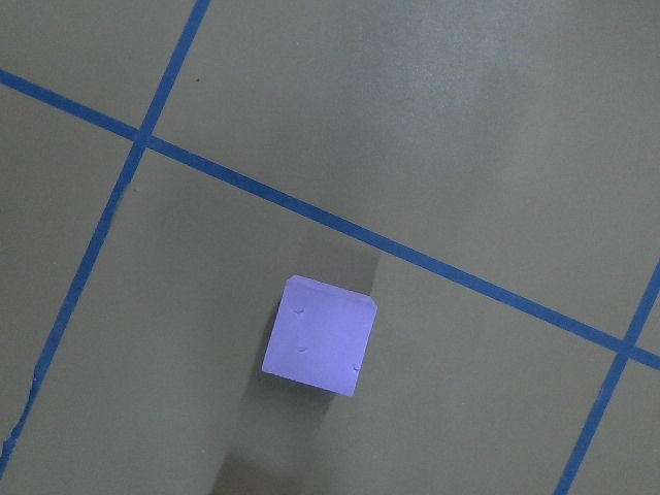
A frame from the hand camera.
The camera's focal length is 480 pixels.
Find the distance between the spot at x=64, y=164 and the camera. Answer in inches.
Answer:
15.0 inches.
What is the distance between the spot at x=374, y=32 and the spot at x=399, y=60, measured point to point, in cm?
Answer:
3.0 centimetres.
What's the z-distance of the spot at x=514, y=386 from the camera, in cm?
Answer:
37.8 centimetres.
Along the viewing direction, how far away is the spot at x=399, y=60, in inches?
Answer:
15.0 inches.
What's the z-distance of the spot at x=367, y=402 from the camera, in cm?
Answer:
37.9 centimetres.
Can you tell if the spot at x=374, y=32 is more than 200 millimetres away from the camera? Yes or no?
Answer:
Yes.
